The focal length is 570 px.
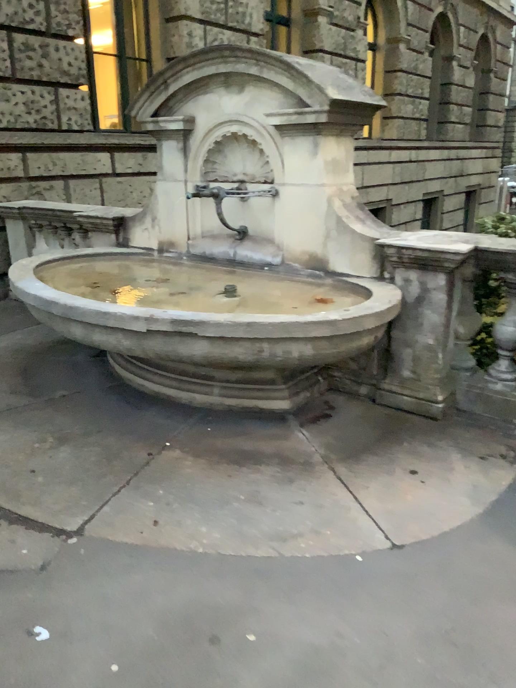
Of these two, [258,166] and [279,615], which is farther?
[258,166]

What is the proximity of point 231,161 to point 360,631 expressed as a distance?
3.22 meters

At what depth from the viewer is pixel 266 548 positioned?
2.36 m

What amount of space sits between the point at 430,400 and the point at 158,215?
2557mm

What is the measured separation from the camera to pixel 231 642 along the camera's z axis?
1891 mm

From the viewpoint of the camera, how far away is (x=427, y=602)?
2062 millimetres

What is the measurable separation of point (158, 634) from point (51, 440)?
160cm

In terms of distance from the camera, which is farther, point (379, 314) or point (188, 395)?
point (188, 395)

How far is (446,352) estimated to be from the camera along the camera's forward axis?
136 inches

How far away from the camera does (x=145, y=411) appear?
356 cm

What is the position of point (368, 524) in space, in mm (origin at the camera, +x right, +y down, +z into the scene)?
(491, 828, 2508)

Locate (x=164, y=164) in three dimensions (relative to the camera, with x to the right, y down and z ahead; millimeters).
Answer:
(-726, -1346, 4434)

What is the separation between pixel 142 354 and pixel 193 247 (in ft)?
5.15

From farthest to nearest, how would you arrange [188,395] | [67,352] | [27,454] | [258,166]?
[67,352]
[258,166]
[188,395]
[27,454]

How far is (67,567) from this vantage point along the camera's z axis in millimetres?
2252

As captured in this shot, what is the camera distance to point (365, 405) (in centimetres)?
364

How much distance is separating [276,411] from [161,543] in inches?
51.9

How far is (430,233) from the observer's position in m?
3.43

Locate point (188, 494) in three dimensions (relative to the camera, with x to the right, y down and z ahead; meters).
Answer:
(-0.33, 0.76, 2.72)

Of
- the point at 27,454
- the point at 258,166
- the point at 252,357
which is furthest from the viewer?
the point at 258,166

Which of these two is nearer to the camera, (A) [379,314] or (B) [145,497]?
(B) [145,497]

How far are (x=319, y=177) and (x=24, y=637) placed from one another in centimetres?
290

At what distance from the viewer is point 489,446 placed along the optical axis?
124 inches
